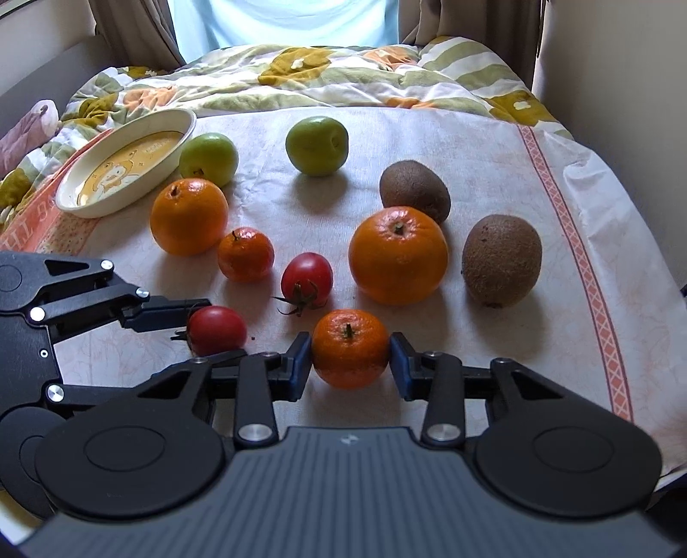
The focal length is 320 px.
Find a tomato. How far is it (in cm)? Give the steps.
Pixel: (308, 276)
Opposite edges: (296, 313), (316, 253)
Apparent size = sqrt((316 - 296)^2 + (313 - 253)^2) = 63 px
True size: about 3.7 cm
Depth = focal length * true size / apparent size = 320 * 3.7 / 63 = 18.8 cm
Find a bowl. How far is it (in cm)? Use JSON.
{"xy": [132, 159], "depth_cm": 32.3}
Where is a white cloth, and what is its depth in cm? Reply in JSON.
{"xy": [485, 163], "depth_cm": 28.1}
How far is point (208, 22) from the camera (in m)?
1.179
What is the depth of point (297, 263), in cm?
18.6
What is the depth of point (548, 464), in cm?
3.9
